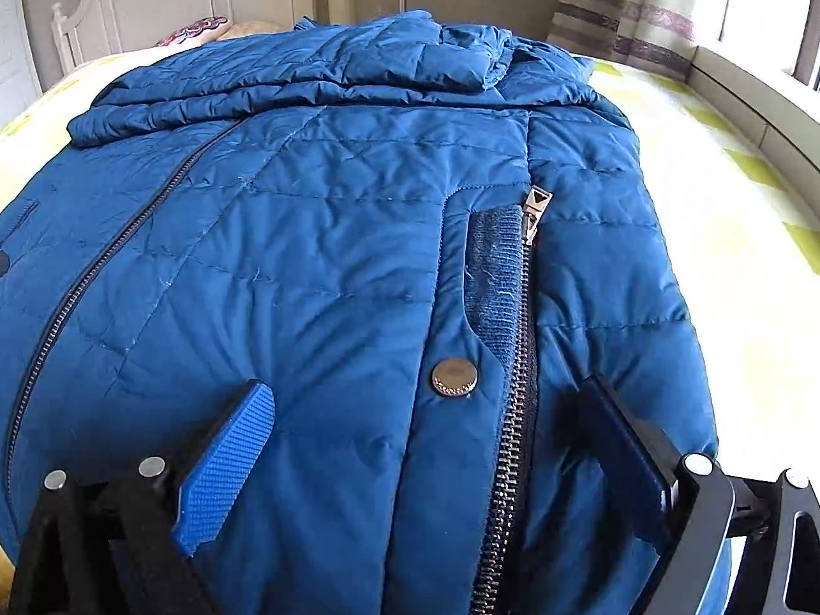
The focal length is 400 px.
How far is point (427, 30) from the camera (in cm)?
27.2
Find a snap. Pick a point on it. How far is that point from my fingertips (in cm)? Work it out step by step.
Where the fingertips would meet: pixel (434, 386), depth ~ 12.9 cm
Snap: pixel (454, 377), depth ~ 10.8 cm
Forward = object depth - fingertip depth = 10.8 - 12.9 = -2.1 cm
Right of the fingertips ~ 0.5 cm
Down from the fingertips ~ -0.9 cm
Distance = sqrt(forward**2 + right**2 + down**2) = sqrt((-2.1)**2 + 0.5**2 + (-0.9)**2) = 2.3 cm
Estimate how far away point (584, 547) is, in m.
0.076
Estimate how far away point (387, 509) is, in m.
0.084
